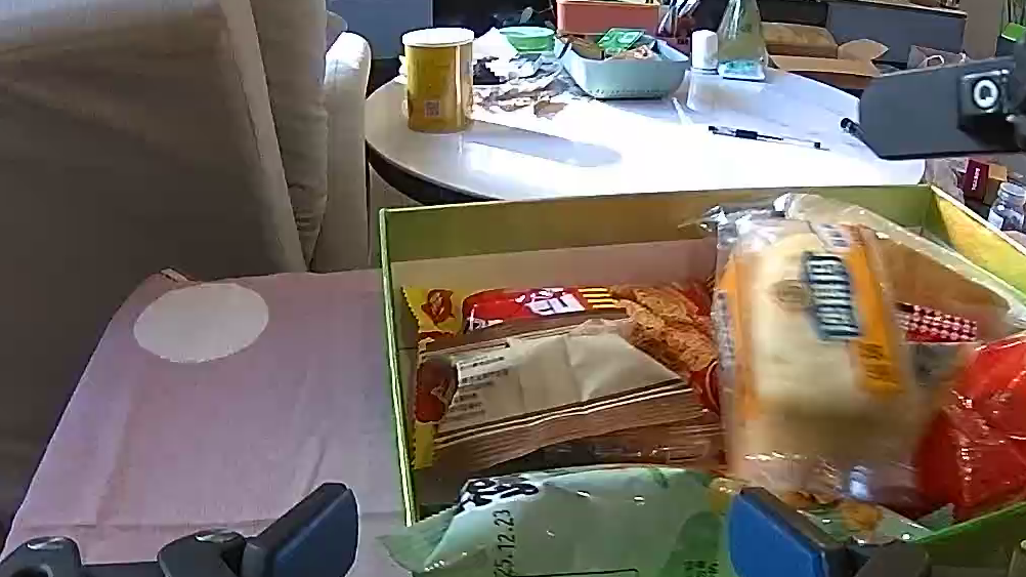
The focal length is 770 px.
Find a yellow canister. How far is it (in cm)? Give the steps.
Location: (433, 56)
Edges: (404, 79), (471, 79)
Size in the image = 471 - 404 = 67 px
Actual size: about 8.0 cm
Distance from the camera = focal length * actual size / size in the image = 770 * 8.0 / 67 = 91.9 cm
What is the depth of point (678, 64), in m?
1.022
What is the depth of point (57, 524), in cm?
23.8
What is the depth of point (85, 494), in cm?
25.2
